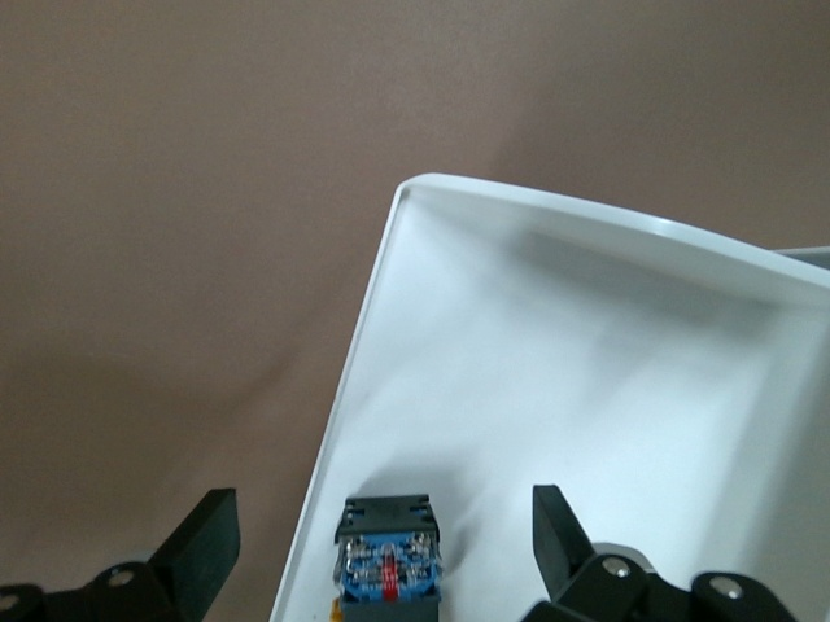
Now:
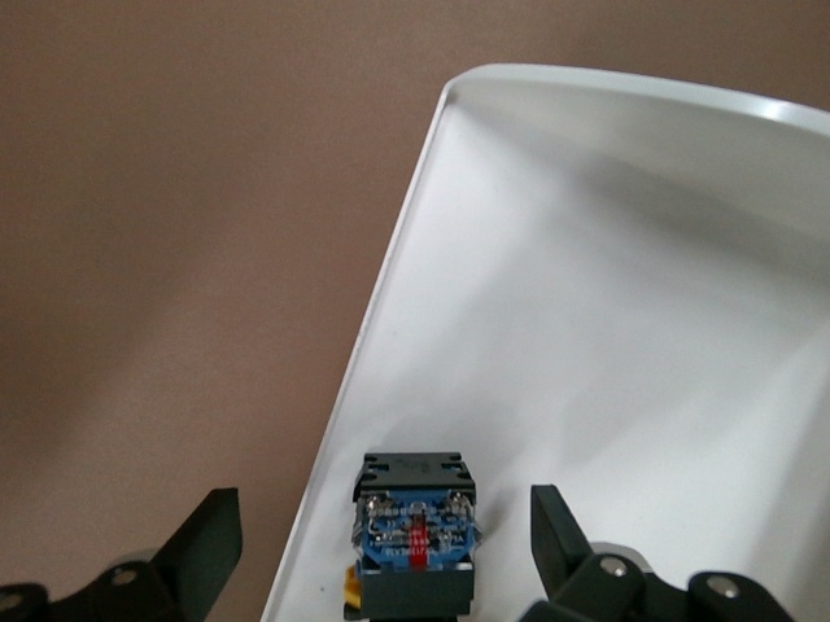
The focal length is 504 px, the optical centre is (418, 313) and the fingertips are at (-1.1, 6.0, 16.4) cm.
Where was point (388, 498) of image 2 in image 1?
[362, 542]
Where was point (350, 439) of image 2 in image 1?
[334, 484]
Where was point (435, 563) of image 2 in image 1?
[404, 595]
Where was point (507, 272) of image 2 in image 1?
[462, 341]
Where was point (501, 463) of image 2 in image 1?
[463, 502]
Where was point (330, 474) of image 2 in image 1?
[317, 513]
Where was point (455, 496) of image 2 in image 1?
[420, 537]
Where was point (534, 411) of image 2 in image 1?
[493, 455]
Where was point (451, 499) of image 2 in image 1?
[416, 540]
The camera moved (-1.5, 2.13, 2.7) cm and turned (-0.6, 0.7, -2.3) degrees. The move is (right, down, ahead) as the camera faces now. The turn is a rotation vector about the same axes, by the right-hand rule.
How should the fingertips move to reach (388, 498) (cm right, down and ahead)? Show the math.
In image 1: (362, 542)
Lens distortion: small
With the camera's turn undone = (362, 542) rotated by (0.6, -0.7, 2.3) degrees = (347, 533)
Parallax in x = 347 - 388 = -41 px
Pixels from centre = 347 - 418 = -71 px
Depth = (focal length * move right - pixels from centre * move ahead) / parallax = (504 * (-1.5) - (-71) * 2.7) / (-41) = (-756 - (-191.7)) / (-41) = -564.3 / (-41) = 13.8 cm
Right of the camera = (x - centre x) * depth / focal length = (388 - 418) * 13.8 / 504 = -0.8 cm
Down from the camera = (y - centre y) * depth / focal length = (498 - 313) * 13.8 / 504 = 5.1 cm
From the fingertips = (right, down, depth) - fingertips = (-0.8, 5.1, 13.8) - (-1.1, 6.0, 16.4) = (0.3, -0.9, -2.6) cm
Would closing now pinch that exact spot? maybe
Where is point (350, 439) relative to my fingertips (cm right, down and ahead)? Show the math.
In image 1: (334, 484)
Lens distortion: small
With the camera's turn undone = (334, 484) rotated by (0.6, -0.7, 2.3) degrees = (321, 475)
Parallax in y = 475 - 439 = 36 px
Pixels from centre = 475 - 313 = 162 px
Depth = (focal length * move down - pixels from centre * move ahead) / parallax = (504 * 2.13 - 162 * 2.7) / 36 = (1073.52 - 437.4) / 36 = 636.12 / 36 = 17.7 cm
Right of the camera = (x - centre x) * depth / focal length = (350 - 418) * 17.7 / 504 = -2.4 cm
Down from the camera = (y - centre y) * depth / focal length = (439 - 313) * 17.7 / 504 = 4.4 cm
From the fingertips = (right, down, depth) - fingertips = (-2.4, 4.4, 17.7) - (-1.1, 6.0, 16.4) = (-1.3, -1.6, 1.3) cm
Would closing now pinch that exact spot? maybe
